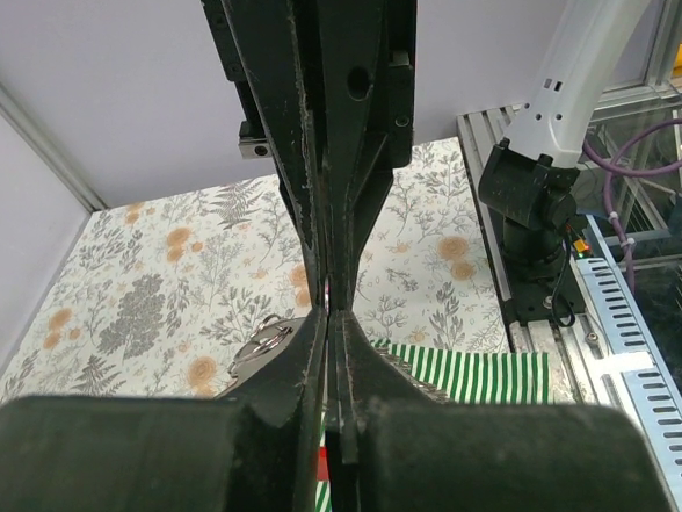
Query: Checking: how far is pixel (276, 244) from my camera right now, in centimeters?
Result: 68.1
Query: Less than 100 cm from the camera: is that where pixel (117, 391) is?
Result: yep
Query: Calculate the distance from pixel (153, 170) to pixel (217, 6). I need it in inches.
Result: 31.1
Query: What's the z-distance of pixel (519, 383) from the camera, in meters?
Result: 0.436
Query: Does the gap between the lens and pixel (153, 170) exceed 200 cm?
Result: nope
